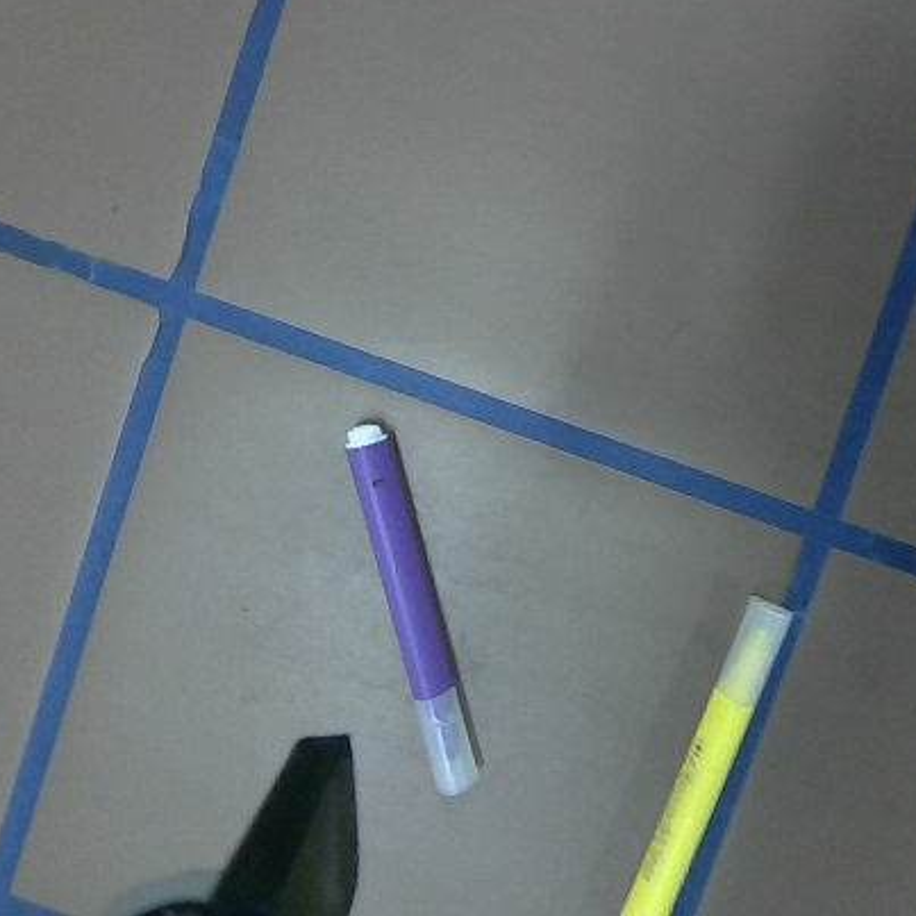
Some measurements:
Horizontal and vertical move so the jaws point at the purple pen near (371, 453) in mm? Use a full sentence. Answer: To line the gripper up with the purple pen near (371, 453), it should move 89 millimetres to the left and 8 millimetres up.
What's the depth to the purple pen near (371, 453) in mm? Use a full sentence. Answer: Looking through the camera, the purple pen near (371, 453) is about 363 millimetres away.
